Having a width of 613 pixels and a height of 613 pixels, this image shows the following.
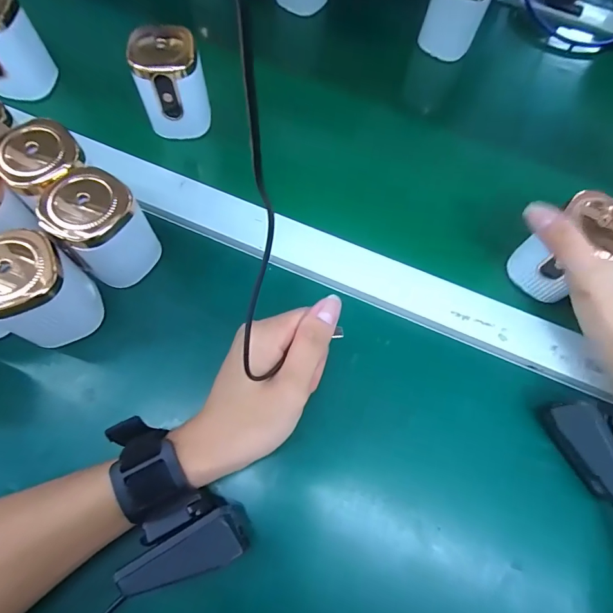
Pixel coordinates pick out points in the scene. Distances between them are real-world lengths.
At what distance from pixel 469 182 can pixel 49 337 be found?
662 mm

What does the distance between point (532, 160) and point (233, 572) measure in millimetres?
704

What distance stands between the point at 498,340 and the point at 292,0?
1.430 ft

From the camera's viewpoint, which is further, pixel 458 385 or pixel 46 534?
pixel 458 385

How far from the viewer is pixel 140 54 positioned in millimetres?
315

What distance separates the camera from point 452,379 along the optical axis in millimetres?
312

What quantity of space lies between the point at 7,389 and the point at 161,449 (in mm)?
160

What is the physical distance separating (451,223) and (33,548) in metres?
0.715

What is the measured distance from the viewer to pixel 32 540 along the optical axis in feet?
0.651

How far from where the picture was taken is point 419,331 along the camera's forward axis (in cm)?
31.3

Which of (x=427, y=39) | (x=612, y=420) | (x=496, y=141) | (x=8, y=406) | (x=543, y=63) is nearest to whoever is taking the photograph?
(x=612, y=420)

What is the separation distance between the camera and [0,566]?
0.631 feet

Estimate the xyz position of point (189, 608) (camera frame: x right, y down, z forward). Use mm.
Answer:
(-79, 205, 263)

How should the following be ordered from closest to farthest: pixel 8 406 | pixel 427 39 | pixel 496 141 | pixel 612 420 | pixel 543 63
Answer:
1. pixel 612 420
2. pixel 8 406
3. pixel 427 39
4. pixel 543 63
5. pixel 496 141

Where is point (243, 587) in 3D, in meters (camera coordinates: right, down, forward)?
(-0.046, 0.203, 0.280)

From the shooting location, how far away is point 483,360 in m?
0.306

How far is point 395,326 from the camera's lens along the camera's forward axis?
12.26 inches

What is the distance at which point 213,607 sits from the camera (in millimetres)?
271

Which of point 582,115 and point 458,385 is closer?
point 458,385

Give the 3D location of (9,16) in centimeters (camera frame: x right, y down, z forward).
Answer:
(-25.6, -25.0, 33.4)

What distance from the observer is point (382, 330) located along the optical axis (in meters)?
0.312

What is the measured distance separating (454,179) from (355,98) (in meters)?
0.222

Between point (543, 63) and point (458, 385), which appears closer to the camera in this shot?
point (458, 385)
